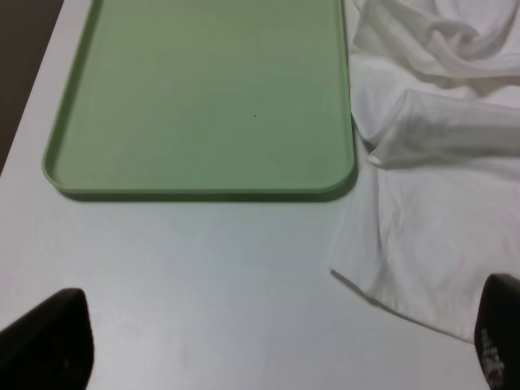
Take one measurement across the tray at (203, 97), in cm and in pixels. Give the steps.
True size ≈ 26.6 cm
Opposite edges: (62, 100), (349, 100)
Size in the image = 349 − 62 = 287 px
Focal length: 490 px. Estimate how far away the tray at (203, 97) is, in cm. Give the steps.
Distance from the camera = focal length × true size / size in the image = 490 × 26.6 / 287 = 45.4 cm
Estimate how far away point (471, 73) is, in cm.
45.6
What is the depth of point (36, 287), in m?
0.376
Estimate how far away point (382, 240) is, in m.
0.384
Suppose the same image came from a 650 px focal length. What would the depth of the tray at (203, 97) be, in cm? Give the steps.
Distance from the camera = focal length × true size / size in the image = 650 × 26.6 / 287 = 60.2 cm
